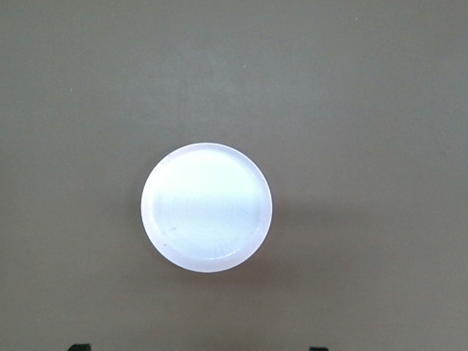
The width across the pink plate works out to nineteen centimetres.
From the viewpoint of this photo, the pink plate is fifty-three centimetres away.
